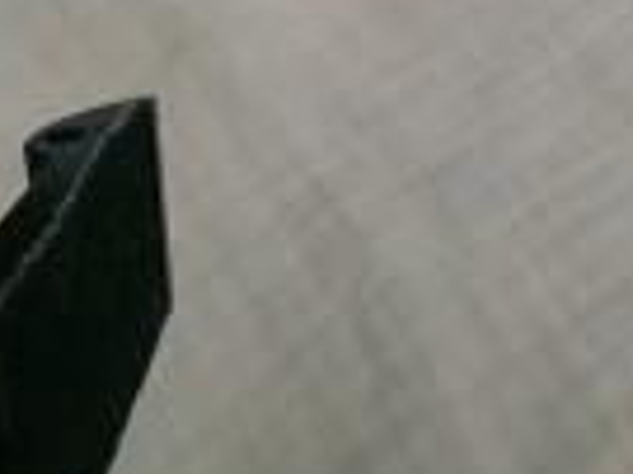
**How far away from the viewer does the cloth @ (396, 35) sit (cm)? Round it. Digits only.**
21

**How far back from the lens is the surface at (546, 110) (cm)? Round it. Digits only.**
20

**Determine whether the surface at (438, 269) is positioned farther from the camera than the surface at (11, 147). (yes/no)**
No.

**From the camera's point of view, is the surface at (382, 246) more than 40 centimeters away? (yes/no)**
No.

